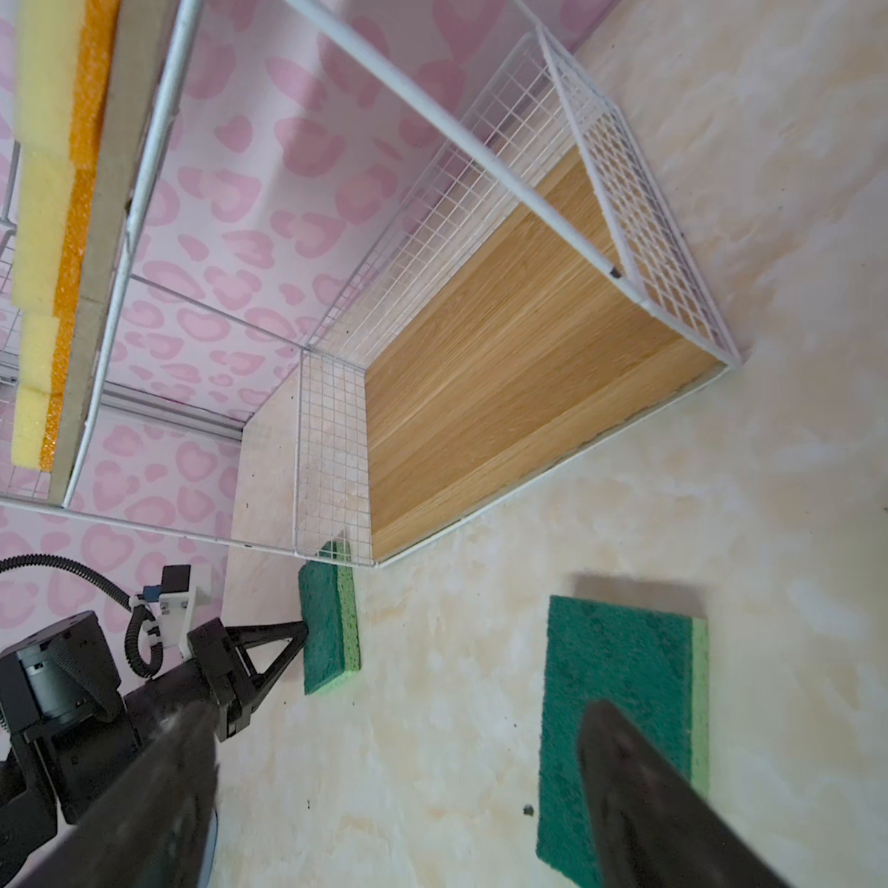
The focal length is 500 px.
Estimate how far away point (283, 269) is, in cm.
61.2
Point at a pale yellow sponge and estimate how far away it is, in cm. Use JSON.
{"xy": [46, 115], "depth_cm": 13.5}
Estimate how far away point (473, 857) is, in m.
0.291
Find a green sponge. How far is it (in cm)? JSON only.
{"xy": [327, 581], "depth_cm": 46.9}
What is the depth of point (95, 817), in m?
0.067
